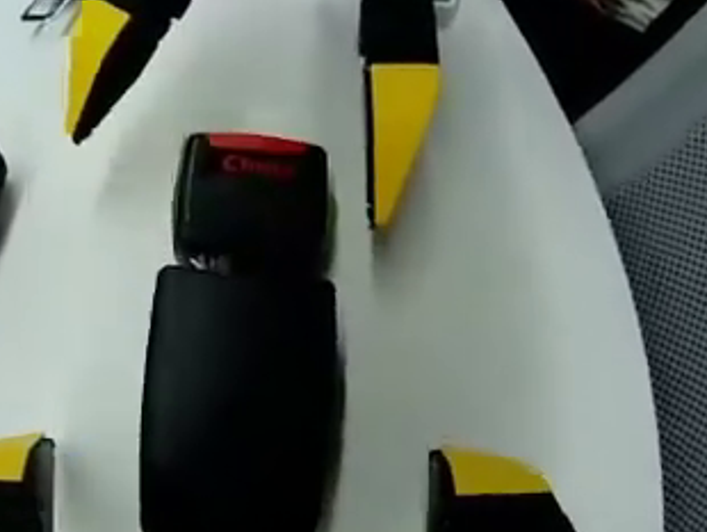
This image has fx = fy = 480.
Along the optical axis, the spot at pixel (441, 124) is offset behind the spot at pixel (327, 270) by 5.2 cm.
The straight-line distance between the spot at pixel (587, 380) and the spot at pixel (94, 377) is 17.9 cm.
The spot at pixel (94, 377) and the spot at pixel (493, 416) differ in depth, and the closer of them is the spot at pixel (94, 377).
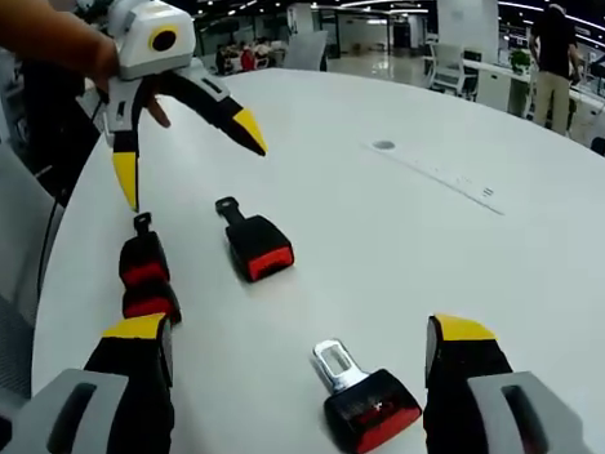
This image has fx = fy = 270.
The straight-line distance between the spot at pixel (263, 430) and the spot at pixel (253, 209) is 26.4 cm.
The spot at pixel (253, 209) and the spot at pixel (468, 25) differ in depth, and the closer of them is the spot at pixel (253, 209).
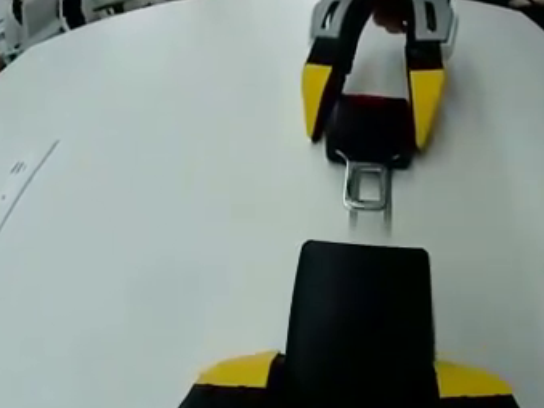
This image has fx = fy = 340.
The straight-line distance between the spot at pixel (111, 219) and the spot at pixel (188, 0) is 55.5 cm.
The spot at pixel (121, 246) and the spot at pixel (145, 187) differ in depth, and the closer of them is the spot at pixel (121, 246).
